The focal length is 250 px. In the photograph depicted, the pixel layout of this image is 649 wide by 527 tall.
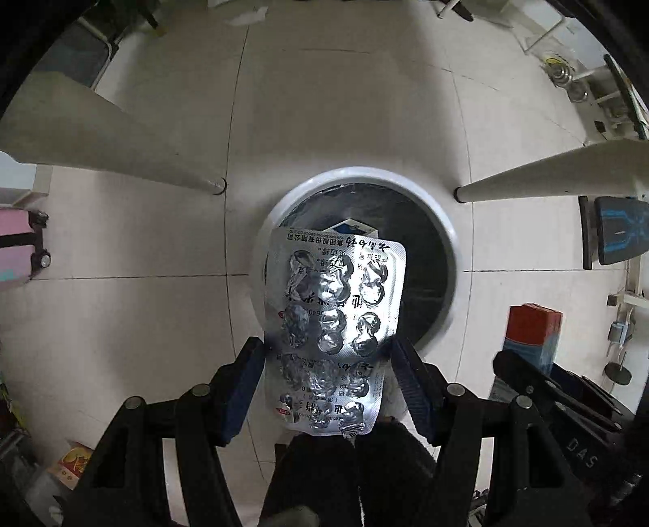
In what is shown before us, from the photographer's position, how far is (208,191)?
450 millimetres

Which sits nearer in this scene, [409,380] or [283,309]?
[409,380]

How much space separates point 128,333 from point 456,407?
2.447ft

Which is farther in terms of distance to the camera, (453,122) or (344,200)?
(453,122)

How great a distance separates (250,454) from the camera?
61.4cm

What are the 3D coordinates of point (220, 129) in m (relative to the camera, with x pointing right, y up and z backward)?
(-0.244, 0.337, -0.464)

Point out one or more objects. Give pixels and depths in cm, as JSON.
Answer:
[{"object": "emptied foil blister sheet", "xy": [333, 308], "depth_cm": 11.1}, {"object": "counter legs", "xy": [527, 178], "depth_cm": 27.5}, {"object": "bin", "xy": [446, 227], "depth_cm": 25.4}]

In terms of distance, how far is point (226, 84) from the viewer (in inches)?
17.44

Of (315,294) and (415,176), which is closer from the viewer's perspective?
(315,294)

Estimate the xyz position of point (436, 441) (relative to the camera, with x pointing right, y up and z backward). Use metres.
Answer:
(0.036, -0.055, -0.063)

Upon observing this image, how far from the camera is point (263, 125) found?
1.548 feet

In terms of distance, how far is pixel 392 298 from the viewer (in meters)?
0.114

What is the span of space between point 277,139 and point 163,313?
48.8cm

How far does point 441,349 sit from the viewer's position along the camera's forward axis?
587 mm

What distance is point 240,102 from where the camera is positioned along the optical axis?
0.456 meters

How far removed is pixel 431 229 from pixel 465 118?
0.496 m

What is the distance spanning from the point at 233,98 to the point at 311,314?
0.596 meters

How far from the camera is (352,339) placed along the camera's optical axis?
0.112 meters
